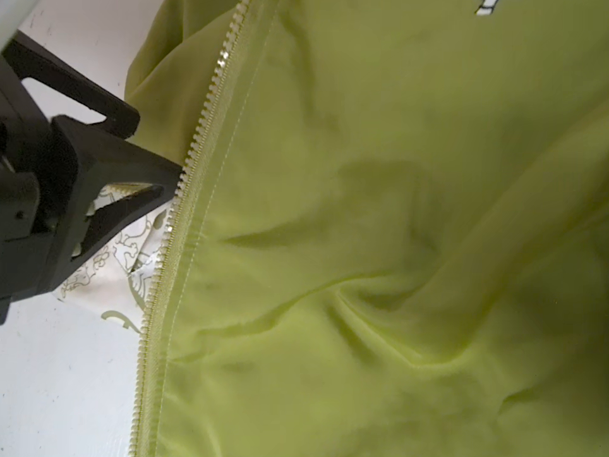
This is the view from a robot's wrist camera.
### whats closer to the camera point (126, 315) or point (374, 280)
point (374, 280)

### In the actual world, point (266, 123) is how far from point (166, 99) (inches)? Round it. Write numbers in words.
three inches

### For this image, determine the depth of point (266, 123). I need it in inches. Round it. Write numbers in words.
seven inches

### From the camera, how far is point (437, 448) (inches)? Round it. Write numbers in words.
seven inches

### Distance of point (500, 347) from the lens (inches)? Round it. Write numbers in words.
six inches

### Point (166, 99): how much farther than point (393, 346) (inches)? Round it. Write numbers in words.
three inches

